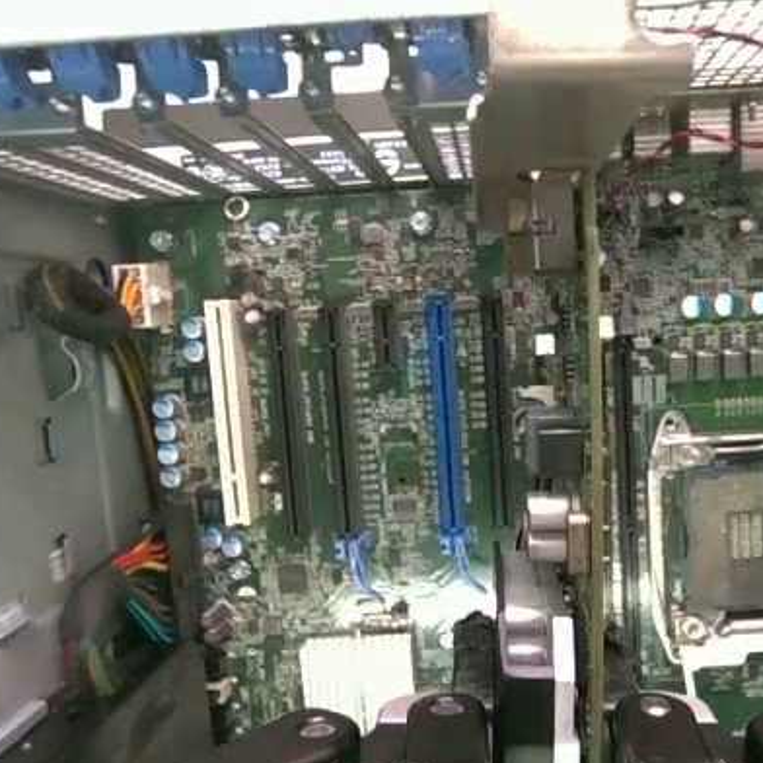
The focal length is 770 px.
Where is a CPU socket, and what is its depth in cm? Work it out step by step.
Location: (744, 540)
Edge pixels: (741, 433), (751, 653)
Apparent span = √((751 − 741)² + (653 − 433)²) = 220 px
Real span ≈ 8.7 cm
Depth = focal length × real span / apparent span = 770 × 8.7 / 220 = 30.4 cm
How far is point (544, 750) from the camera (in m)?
0.112
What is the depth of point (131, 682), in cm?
25.1
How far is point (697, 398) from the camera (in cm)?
29.9
